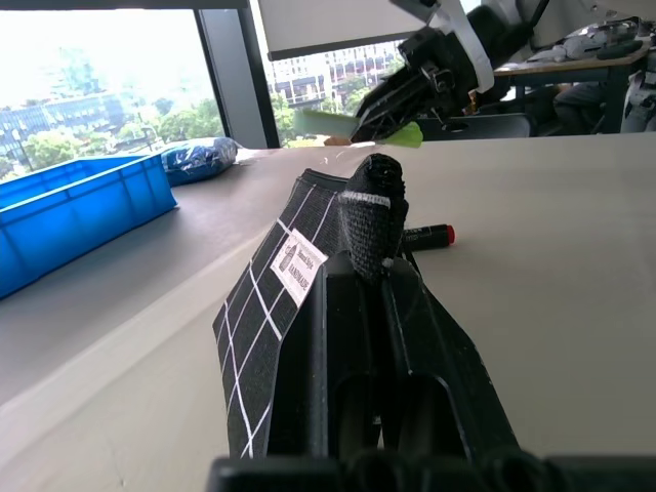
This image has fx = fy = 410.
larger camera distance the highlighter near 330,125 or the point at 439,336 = highlighter near 330,125
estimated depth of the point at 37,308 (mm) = 368
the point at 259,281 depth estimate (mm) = 201
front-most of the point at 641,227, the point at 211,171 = point at 641,227
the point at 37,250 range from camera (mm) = 423
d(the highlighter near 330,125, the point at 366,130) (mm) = 31
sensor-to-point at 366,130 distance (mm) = 346
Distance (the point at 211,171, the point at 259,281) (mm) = 534
